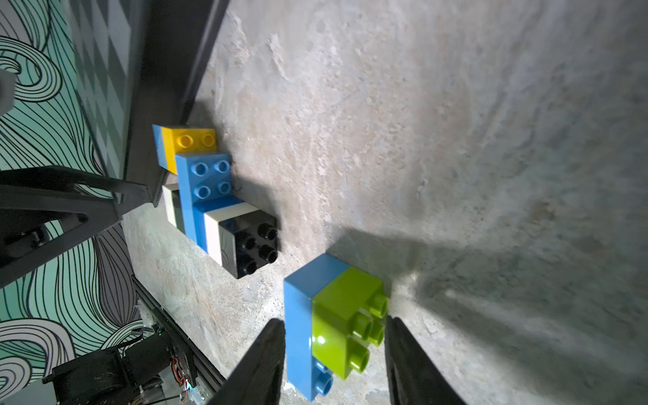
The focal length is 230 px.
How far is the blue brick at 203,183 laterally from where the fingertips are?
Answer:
Left by 9.2 cm
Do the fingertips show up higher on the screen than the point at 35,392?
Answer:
Yes
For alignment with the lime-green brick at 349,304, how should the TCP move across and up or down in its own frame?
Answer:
Right by 0.8 cm, up by 0.8 cm
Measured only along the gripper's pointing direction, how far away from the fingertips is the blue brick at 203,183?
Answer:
8.8 cm
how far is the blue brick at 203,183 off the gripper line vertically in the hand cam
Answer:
Up by 2.5 cm
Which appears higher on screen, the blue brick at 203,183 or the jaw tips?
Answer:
The blue brick at 203,183
